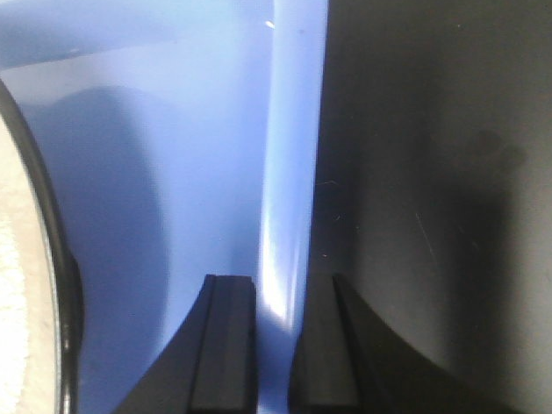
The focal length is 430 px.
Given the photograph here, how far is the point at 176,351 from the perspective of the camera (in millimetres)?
79

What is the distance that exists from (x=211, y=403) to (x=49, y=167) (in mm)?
165

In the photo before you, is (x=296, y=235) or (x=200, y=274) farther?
(x=200, y=274)

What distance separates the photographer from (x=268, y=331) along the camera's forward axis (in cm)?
9.5

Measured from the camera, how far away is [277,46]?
0.339ft

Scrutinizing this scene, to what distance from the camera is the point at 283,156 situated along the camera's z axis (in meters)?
0.102

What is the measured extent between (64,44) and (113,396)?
15.5 cm

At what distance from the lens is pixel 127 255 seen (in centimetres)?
19.4

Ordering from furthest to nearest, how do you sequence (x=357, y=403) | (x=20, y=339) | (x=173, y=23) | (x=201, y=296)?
(x=173, y=23), (x=20, y=339), (x=201, y=296), (x=357, y=403)

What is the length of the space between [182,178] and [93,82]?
0.204ft

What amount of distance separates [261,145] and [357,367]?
107mm

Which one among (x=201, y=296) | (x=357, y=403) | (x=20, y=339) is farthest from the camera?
(x=20, y=339)

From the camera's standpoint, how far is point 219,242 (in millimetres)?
180

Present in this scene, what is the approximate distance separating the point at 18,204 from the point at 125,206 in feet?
0.186

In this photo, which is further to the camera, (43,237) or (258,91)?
(258,91)

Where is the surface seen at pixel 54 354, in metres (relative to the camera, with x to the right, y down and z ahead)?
(-0.056, 0.037, 0.113)

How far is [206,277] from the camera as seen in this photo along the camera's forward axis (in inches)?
4.21

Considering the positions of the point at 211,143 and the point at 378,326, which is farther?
the point at 211,143

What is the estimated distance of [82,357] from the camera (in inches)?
6.64

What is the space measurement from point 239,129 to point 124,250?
0.246 feet

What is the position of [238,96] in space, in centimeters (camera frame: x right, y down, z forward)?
(-1.5, -4.4, 17.2)

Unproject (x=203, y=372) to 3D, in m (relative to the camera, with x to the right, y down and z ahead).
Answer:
(-0.012, 0.027, 0.074)

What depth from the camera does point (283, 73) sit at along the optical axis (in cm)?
10.4
